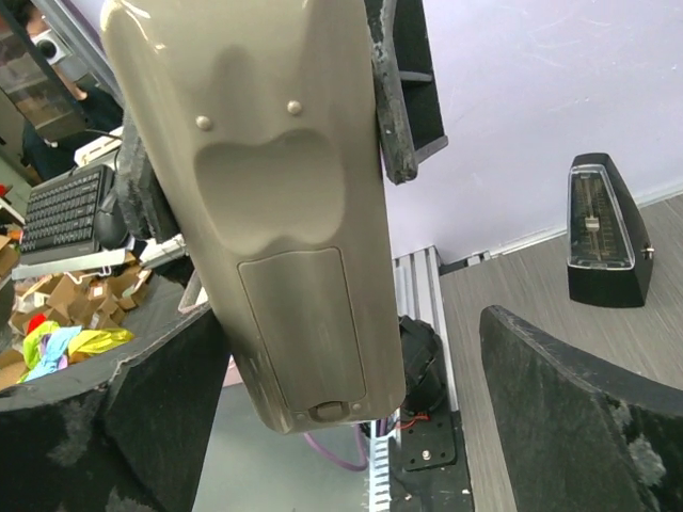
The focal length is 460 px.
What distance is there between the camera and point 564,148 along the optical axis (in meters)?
0.709

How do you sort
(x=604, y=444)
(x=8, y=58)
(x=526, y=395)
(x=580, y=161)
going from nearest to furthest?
(x=604, y=444)
(x=526, y=395)
(x=580, y=161)
(x=8, y=58)

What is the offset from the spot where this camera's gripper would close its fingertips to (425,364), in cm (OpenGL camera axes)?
(9.5, -11.0, -38.9)

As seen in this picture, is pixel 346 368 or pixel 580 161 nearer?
pixel 346 368

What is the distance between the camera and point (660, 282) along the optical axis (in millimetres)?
580

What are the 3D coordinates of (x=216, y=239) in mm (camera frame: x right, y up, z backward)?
(-27, 4, -103)

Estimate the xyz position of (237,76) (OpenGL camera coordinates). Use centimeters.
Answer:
(-1.9, 3.3, -8.5)

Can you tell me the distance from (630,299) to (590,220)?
0.122 m

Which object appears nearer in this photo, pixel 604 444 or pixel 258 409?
pixel 604 444

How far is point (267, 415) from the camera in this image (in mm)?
136

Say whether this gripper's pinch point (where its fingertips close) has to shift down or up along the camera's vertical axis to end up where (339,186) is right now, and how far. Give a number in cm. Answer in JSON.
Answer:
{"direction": "up", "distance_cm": 3.2}

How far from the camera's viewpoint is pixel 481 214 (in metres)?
0.803

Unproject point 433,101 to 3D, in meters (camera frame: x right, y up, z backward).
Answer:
(0.033, 0.055, -0.162)

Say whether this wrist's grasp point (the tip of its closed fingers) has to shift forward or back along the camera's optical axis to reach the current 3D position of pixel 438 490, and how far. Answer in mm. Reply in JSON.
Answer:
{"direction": "forward", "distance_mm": 384}

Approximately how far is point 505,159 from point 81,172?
2.306 feet

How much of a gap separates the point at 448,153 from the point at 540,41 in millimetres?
202

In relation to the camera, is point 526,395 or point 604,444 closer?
point 604,444

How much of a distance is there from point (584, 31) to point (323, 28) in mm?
664

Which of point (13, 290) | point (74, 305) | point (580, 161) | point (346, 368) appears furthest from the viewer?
point (13, 290)

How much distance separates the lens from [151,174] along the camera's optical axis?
102 mm

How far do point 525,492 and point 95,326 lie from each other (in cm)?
318.7

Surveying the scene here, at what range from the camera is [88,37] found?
63.7 centimetres

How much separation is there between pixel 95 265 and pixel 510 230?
688mm

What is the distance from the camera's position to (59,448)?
64 millimetres

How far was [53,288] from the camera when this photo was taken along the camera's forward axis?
10.653ft

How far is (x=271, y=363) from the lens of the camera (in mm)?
122

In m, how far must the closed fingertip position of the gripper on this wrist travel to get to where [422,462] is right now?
0.485
